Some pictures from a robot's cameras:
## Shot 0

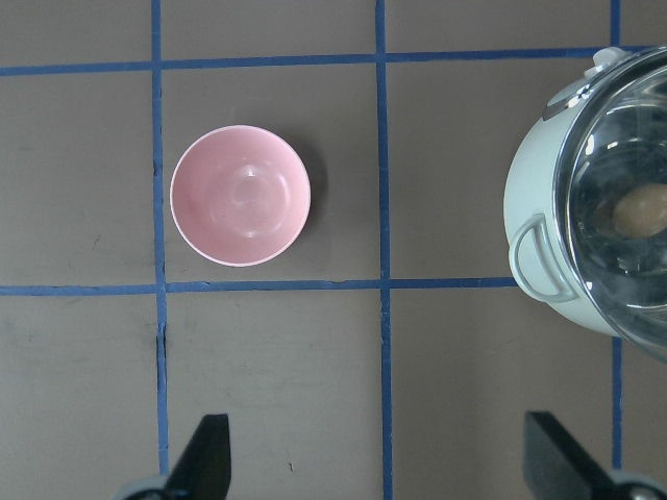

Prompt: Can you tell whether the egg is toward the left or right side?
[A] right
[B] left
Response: A

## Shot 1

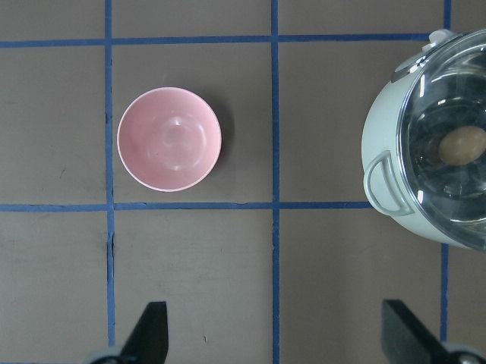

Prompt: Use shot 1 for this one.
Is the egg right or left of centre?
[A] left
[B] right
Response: B

